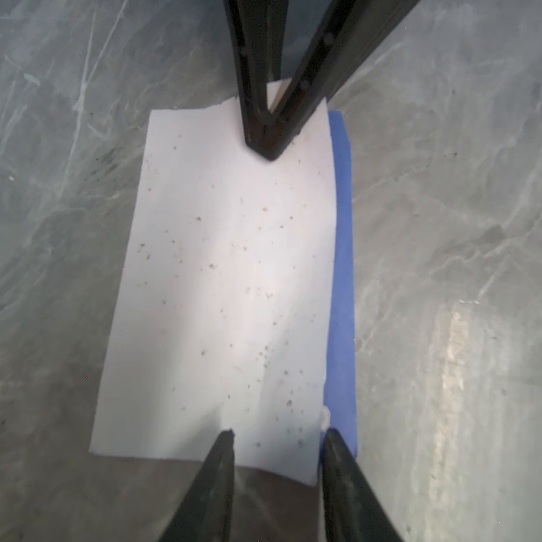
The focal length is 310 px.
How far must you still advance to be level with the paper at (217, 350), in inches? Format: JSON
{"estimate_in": 1.0}
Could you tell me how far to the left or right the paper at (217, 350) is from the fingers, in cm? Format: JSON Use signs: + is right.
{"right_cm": -2.3}
